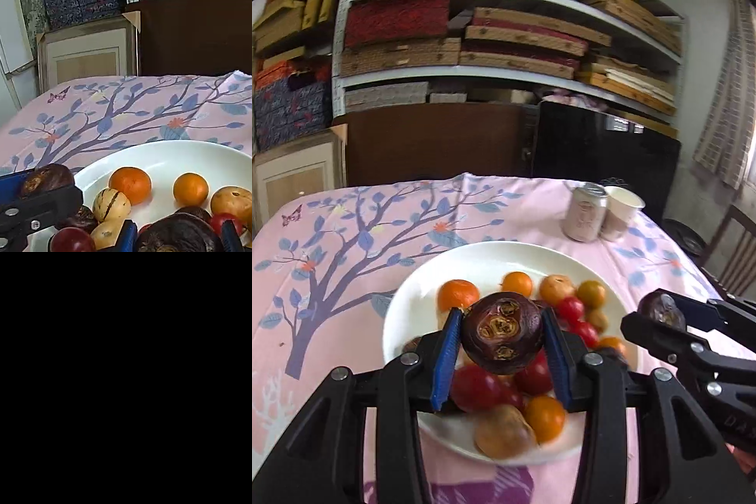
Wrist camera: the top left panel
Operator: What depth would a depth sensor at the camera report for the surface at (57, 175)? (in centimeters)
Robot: The depth is 16.3 centimeters.
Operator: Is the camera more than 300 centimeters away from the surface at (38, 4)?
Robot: nope
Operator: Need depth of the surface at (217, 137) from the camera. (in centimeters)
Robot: The depth is 37.3 centimeters.
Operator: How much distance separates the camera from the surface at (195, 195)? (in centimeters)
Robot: Approximately 24.8 centimeters.
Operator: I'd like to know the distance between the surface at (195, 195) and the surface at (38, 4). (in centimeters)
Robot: That's roughly 159.8 centimeters.
